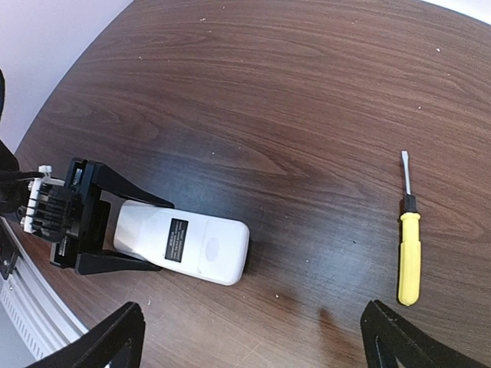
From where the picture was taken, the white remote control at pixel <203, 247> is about 21cm away.
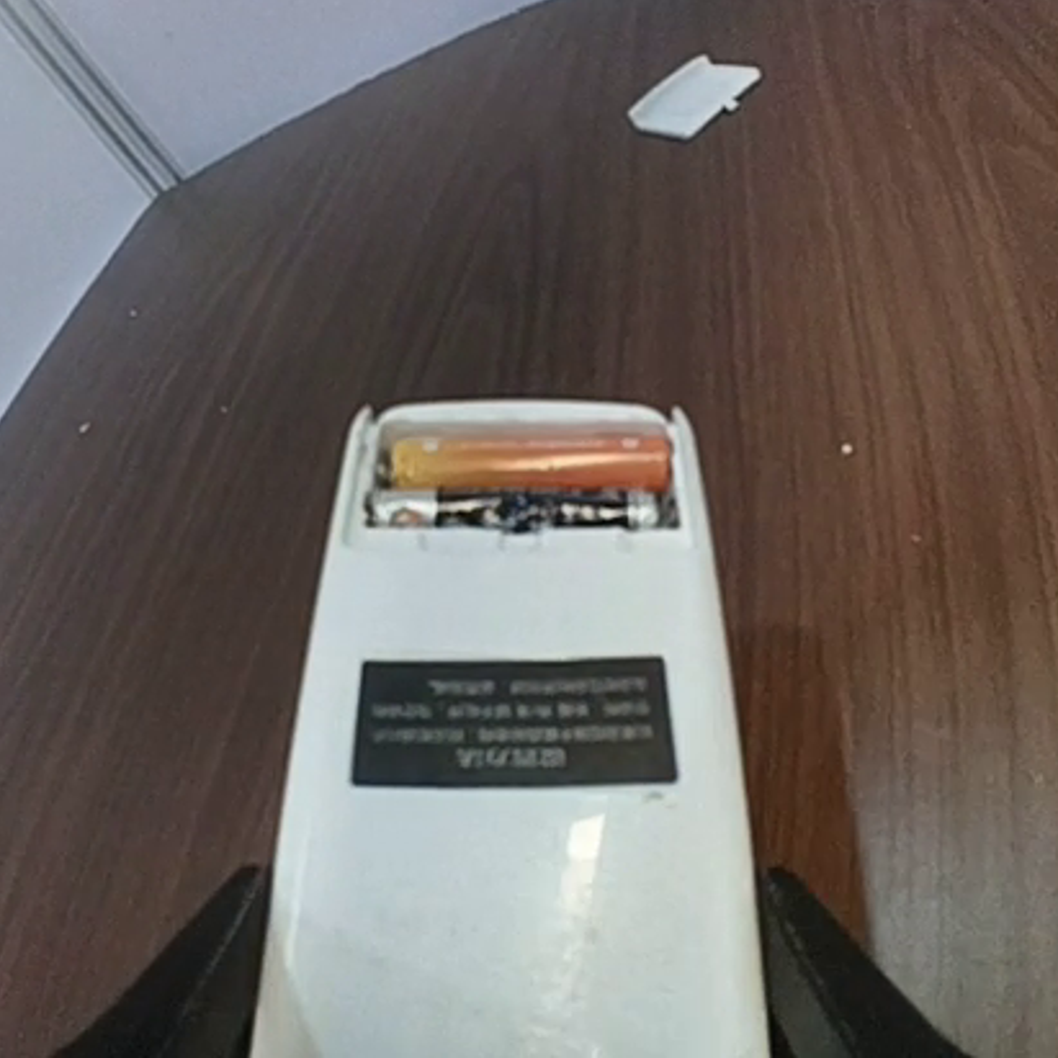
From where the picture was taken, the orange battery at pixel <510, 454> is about 13cm away.
